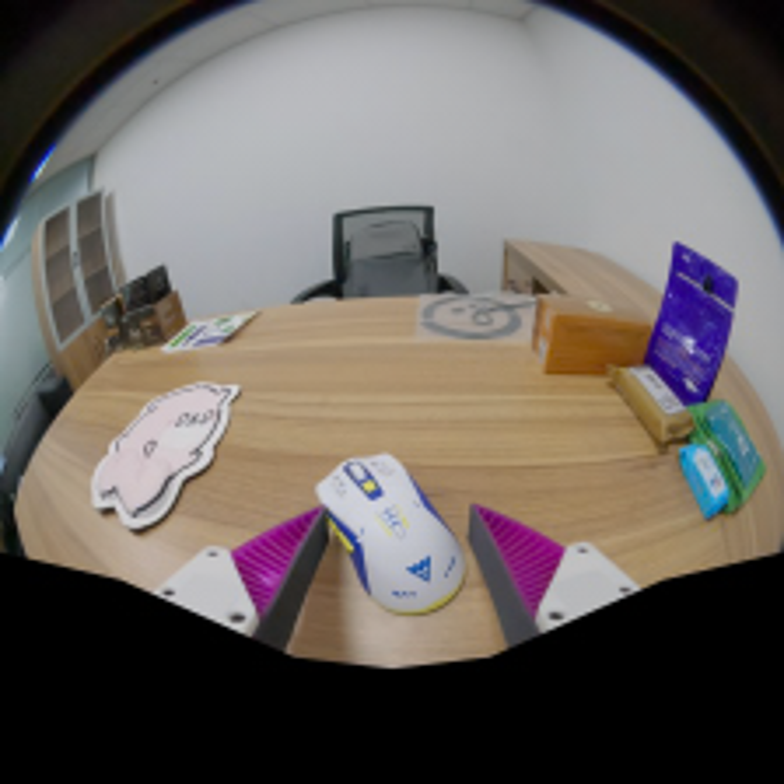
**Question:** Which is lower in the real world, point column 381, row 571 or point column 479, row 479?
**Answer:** Point column 479, row 479

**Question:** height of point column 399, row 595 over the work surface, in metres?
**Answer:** About 0.016 m

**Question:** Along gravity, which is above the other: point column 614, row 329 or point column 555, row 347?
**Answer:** Point column 614, row 329

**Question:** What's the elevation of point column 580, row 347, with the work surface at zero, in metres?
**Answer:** About 0.037 m

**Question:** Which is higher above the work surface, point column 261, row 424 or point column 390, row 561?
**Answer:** Point column 390, row 561

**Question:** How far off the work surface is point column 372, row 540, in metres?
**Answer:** About 0.033 m

